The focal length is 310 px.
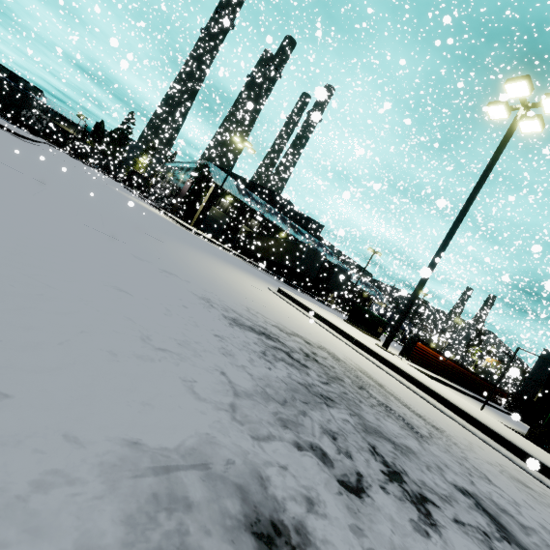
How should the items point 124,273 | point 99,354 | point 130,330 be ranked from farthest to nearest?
point 124,273, point 130,330, point 99,354

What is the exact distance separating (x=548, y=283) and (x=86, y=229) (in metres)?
5.99

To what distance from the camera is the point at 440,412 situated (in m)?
6.06

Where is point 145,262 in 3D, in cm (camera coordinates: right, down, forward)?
(-194, -18, 473)

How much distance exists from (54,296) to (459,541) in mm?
2947

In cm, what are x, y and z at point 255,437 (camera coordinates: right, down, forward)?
(-11, 92, 173)

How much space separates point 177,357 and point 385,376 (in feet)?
19.0

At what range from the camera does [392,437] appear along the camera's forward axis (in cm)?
298

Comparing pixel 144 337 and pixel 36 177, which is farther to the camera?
pixel 36 177

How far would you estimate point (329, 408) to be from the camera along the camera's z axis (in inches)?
111

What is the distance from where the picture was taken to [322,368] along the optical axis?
4.14 metres

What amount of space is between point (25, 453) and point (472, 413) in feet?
24.2

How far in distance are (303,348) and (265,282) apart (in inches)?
425

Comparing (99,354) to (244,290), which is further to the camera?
(244,290)

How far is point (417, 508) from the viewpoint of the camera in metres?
1.86

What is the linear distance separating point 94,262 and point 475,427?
23.5ft

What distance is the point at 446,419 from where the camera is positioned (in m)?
5.65

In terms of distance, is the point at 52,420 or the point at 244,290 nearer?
the point at 52,420

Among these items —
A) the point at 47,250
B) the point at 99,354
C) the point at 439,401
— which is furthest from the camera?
the point at 439,401

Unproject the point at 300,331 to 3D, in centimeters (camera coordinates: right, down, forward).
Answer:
(53, 117, 635)

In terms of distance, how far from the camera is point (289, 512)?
1285mm

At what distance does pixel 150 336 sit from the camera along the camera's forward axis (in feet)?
7.37

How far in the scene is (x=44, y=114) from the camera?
146ft
